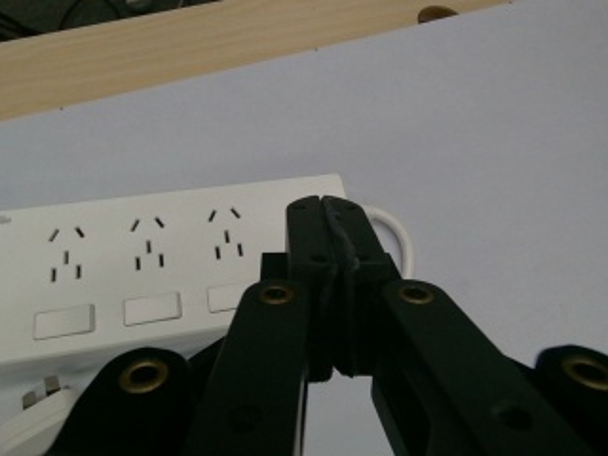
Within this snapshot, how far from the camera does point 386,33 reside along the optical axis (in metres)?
0.353

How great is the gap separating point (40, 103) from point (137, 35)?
0.093 m

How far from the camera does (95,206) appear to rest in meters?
0.234

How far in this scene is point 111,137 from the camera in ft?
0.916

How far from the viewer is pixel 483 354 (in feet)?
0.202

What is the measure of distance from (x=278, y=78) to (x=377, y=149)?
0.309 ft

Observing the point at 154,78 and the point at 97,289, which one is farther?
the point at 154,78

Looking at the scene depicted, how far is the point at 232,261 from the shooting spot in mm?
231

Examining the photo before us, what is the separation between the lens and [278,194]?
25.1cm

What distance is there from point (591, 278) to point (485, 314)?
0.287 feet

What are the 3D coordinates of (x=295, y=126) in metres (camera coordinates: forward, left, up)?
(0.302, 0.007, 0.074)

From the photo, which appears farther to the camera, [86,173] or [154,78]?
[154,78]

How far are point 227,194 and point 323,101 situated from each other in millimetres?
119

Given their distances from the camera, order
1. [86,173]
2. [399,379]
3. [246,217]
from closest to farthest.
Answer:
[399,379] → [246,217] → [86,173]

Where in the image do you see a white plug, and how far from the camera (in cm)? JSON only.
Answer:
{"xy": [33, 418], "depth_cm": 18.1}

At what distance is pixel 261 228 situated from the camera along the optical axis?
0.790 feet

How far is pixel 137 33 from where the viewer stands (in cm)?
32.4

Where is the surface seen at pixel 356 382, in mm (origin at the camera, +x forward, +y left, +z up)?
(238, -30, -89)
